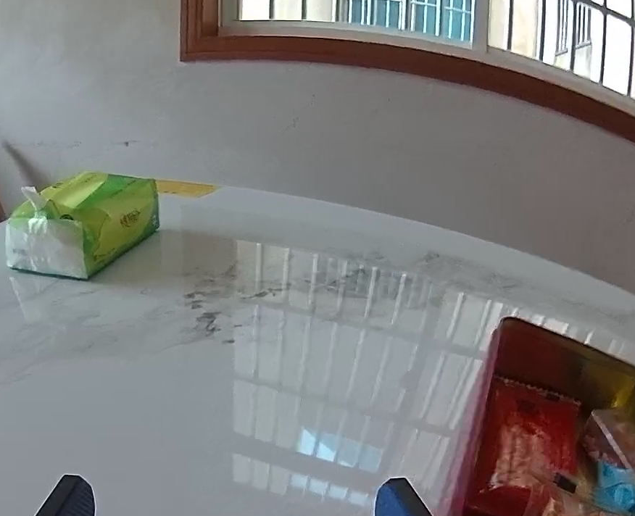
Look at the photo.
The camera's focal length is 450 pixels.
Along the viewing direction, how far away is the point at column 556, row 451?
19.1 cm

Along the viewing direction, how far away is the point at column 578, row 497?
13.1 cm

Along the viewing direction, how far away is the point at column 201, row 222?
47.9 cm

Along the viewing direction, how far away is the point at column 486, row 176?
103.2 cm

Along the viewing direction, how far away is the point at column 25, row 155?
130.6 cm

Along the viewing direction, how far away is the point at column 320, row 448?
19.8 cm

